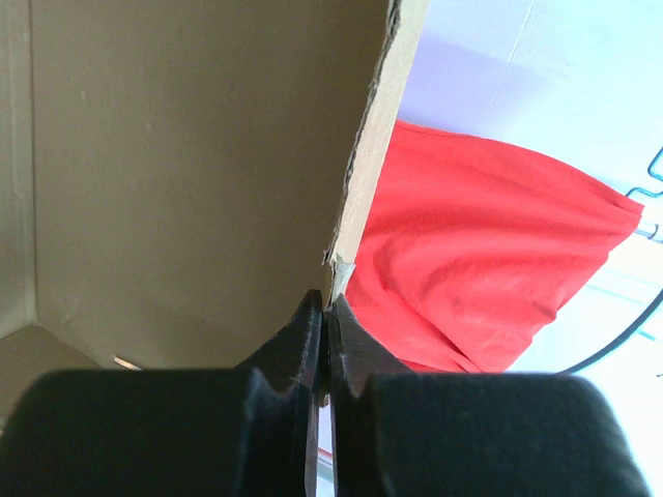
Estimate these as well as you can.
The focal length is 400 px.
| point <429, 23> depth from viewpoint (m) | 0.56 |
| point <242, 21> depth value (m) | 0.16 |
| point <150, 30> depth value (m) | 0.18 |
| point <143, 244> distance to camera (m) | 0.21 |
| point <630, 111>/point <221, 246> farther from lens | point <630, 111> |
